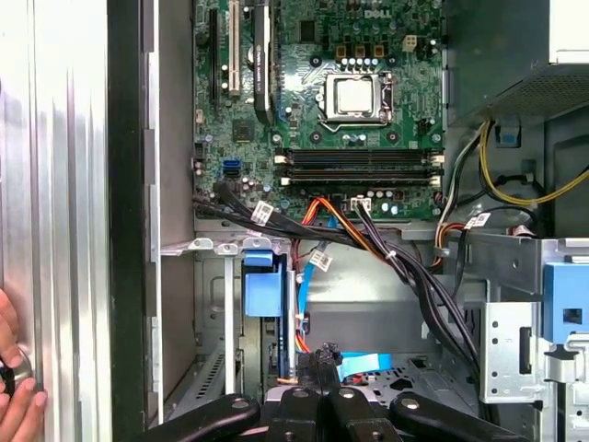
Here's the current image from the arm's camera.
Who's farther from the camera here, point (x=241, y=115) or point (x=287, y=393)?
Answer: point (x=241, y=115)
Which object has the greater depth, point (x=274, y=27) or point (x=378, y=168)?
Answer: point (x=378, y=168)
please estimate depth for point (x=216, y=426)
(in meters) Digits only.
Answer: 0.095
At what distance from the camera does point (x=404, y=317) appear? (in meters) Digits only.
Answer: 0.380
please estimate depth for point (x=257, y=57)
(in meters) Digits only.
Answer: 0.291
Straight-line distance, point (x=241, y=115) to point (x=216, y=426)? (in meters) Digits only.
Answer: 0.311
